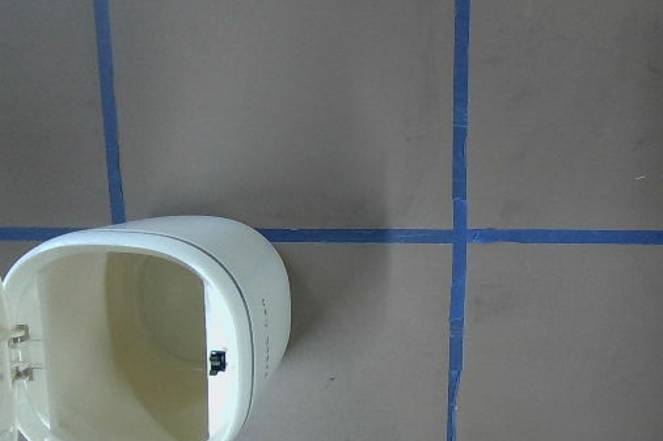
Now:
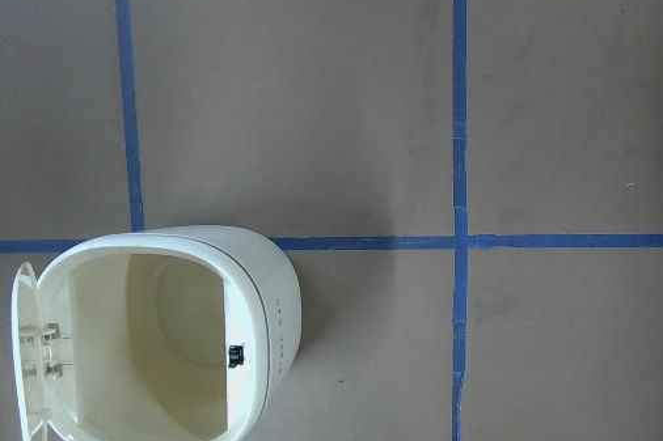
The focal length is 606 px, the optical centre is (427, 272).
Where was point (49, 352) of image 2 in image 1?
[18, 355]
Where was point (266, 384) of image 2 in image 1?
[250, 390]
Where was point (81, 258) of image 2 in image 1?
[51, 256]
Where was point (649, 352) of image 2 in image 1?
[654, 354]
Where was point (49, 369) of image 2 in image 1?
[18, 374]
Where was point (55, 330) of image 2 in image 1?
[24, 332]
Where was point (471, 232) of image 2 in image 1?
[470, 225]
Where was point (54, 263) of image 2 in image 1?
[20, 262]
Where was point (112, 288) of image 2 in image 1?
[89, 282]
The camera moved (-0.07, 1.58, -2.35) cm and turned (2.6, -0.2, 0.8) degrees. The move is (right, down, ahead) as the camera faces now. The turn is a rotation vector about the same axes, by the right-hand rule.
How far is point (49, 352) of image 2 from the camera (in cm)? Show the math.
Same point in image 1: (18, 355)
Lens distortion: small
Corrected for the turn = (18, 355) rotated by (-2.6, 0.2, -0.8) degrees = (19, 389)
Disparity in y = 389 - 352 = 37 px
Pixels from centre = 389 - 272 = 117 px
Depth = (focal length * move down - pixels from centre * move ahead) / disparity = (606 * 1.58 - 117 * (-2.35)) / 37 = (957.48 - (-274.95)) / 37 = 1232.43 / 37 = 33.3 cm
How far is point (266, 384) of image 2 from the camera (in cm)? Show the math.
Same point in image 1: (250, 390)
Lens distortion: small
Corrected for the turn = (250, 390) rotated by (-2.6, 0.2, -0.8) degrees = (252, 421)
Disparity in y = 421 - 384 = 37 px
Pixels from centre = 421 - 272 = 149 px
Depth = (focal length * move down - pixels from centre * move ahead) / disparity = (606 * 1.58 - 149 * (-2.35)) / 37 = (957.48 - (-350.15)) / 37 = 1307.63 / 37 = 35.3 cm
